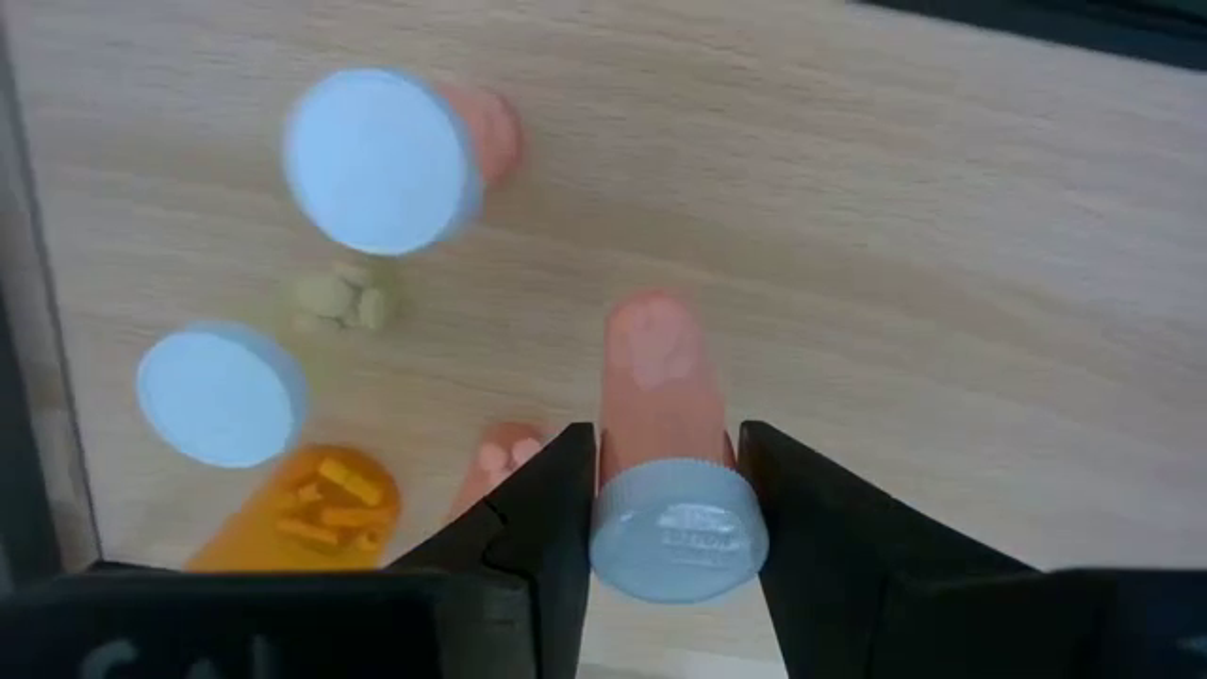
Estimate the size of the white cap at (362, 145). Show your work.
Physical span ~ 2.6 cm
Edges: (308, 91), (450, 232)
Span in the image = sqrt((450 - 308)**2 + (232 - 91)**2) = 200 px
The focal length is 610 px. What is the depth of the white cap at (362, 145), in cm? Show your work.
Distance from the camera = focal length * physical span / span in the image = 610 * 2.6 / 200 = 7.9 cm
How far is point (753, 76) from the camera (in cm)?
13.9
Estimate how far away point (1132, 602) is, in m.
0.036
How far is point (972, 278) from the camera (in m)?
0.159
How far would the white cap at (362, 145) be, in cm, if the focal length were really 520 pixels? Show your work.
Distance from the camera = focal length * physical span / span in the image = 520 * 2.6 / 200 = 6.8 cm
